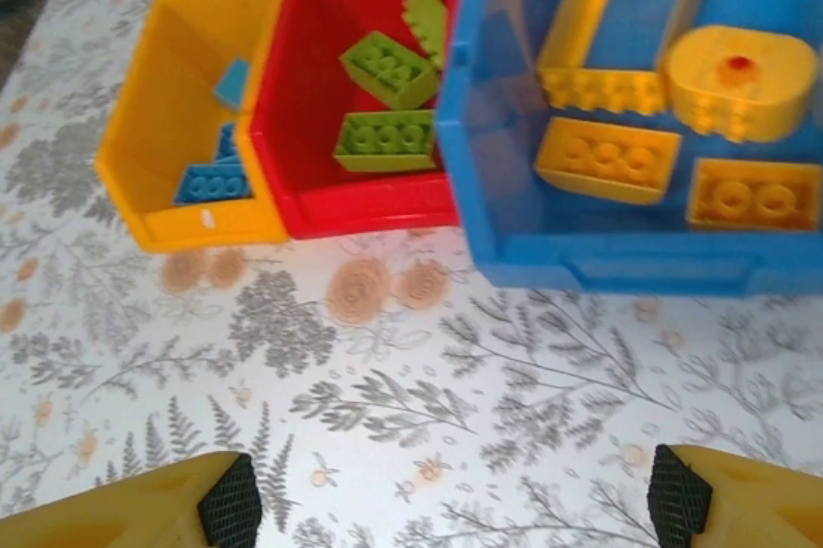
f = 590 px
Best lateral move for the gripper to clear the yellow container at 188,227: right.
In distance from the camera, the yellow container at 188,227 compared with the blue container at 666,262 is farther.
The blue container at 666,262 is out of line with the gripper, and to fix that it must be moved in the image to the left.
